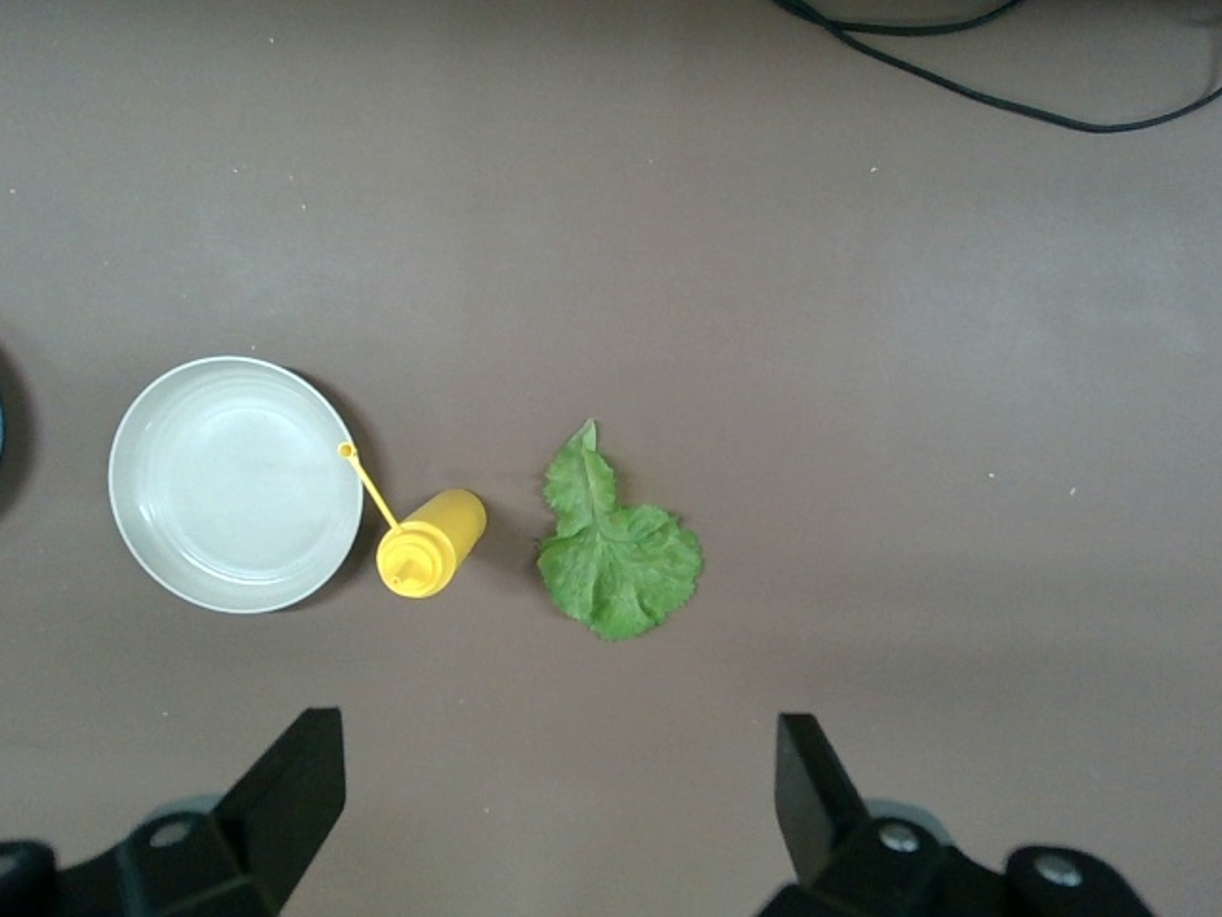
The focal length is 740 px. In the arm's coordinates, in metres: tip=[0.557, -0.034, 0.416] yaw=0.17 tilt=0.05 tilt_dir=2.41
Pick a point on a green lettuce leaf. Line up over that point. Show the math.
Green lettuce leaf: at (615, 554)
Where the gripper would land: (613, 501)
Offset right in the image ≈ 0.001 m
Offset up in the image ≈ -0.041 m
Image right, in the arm's axes = (cos(yaw), sin(yaw)) = (cos(0.17), sin(0.17)) = (0.986, 0.169)
Image up, in the arm's axes = (-sin(yaw), cos(yaw)) = (-0.169, 0.986)
Move = offset right × image right + offset up × image up = 0.001 × (0.986, 0.169) + (-0.041) × (-0.169, 0.986) = (0.008, -0.040) m
New position = tip + move = (0.557, -0.034) + (0.008, -0.040) = (0.565, -0.074) m
Length of the move = √(0.008² + (-0.040)²) = 0.041 m
Already lined up (within 0.02 m)? 0.041 ≥ 0.02, so no
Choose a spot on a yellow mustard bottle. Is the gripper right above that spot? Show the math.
Yellow mustard bottle: at (430, 545)
Where the gripper would land: (613, 501)
Offset right in the image ≈ -0.103 m
Offset up in the image ≈ -0.008 m
Image right, in the arm's axes = (cos(yaw), sin(yaw)) = (cos(0.17), sin(0.17)) = (0.986, 0.169)
Image up, in the arm's axes = (-sin(yaw), cos(yaw)) = (-0.169, 0.986)
Move = offset right × image right + offset up × image up = -0.103 × (0.986, 0.169) + (-0.008) × (-0.169, 0.986) = (-0.100, -0.025) m
New position = tip + move = (0.557, -0.034) + (-0.100, -0.025) = (0.457, -0.059) m
Length of the move = √((-0.100)² + (-0.025)²) = 0.103 m
Lined up (within 0.02 m)? 0.103 ≥ 0.02, so no
